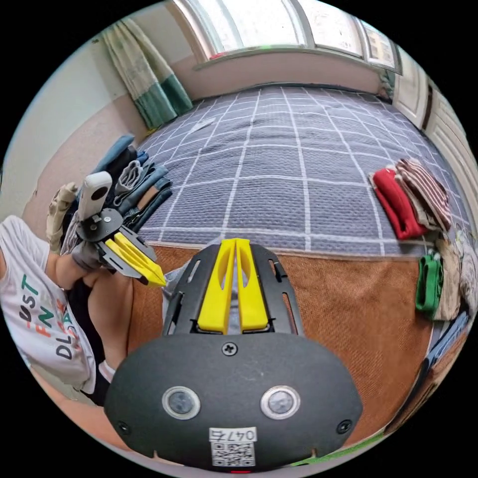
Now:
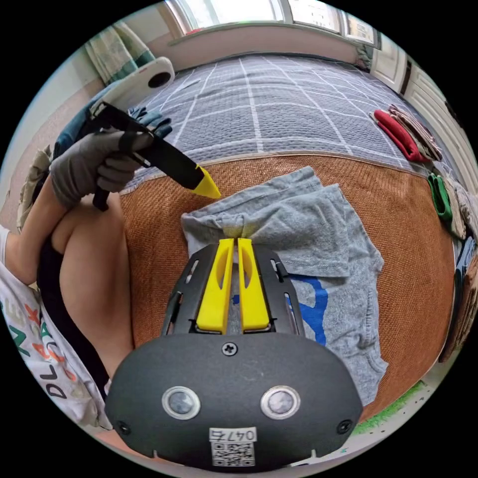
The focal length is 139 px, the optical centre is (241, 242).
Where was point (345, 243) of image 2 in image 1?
hidden
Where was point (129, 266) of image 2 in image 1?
[135, 300]
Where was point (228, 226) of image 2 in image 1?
hidden
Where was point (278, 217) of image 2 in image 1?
hidden
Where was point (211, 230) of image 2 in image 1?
hidden
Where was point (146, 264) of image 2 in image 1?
[144, 304]
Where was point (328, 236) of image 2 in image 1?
hidden
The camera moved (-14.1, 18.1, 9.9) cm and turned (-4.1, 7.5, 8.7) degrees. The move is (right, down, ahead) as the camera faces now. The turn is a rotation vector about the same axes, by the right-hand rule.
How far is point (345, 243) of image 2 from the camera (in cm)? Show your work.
Same point in image 1: hidden, so can't triangulate
Depth ≈ 18.6 cm
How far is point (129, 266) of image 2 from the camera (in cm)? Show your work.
Same point in image 1: (135, 300)
Lens distortion: too large to triangulate
Depth ≈ 24.6 cm
